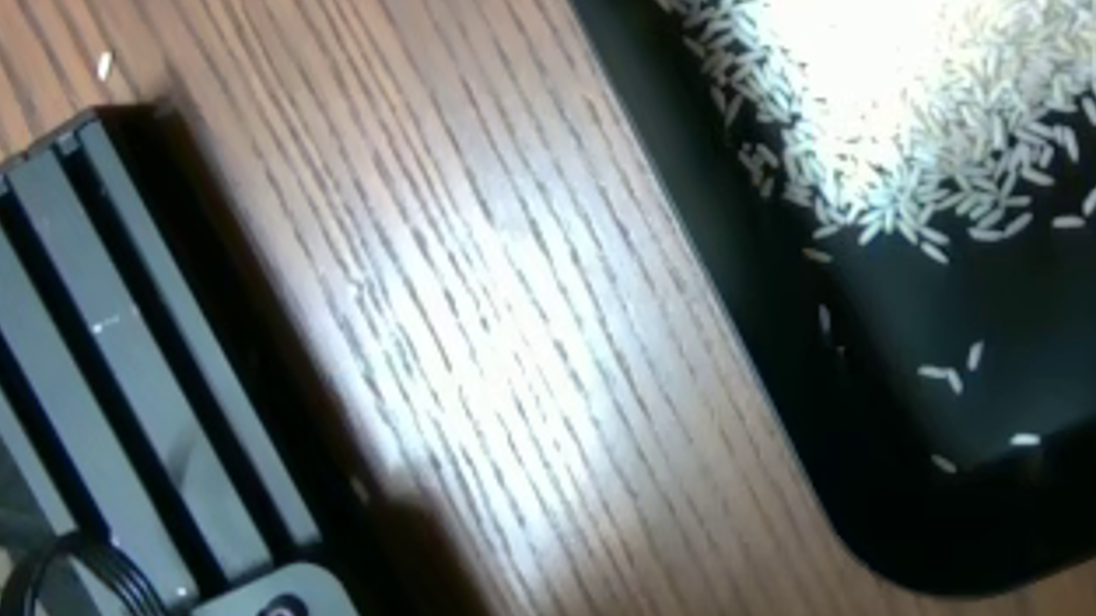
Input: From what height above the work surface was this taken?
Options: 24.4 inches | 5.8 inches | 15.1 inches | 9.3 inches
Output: 9.3 inches
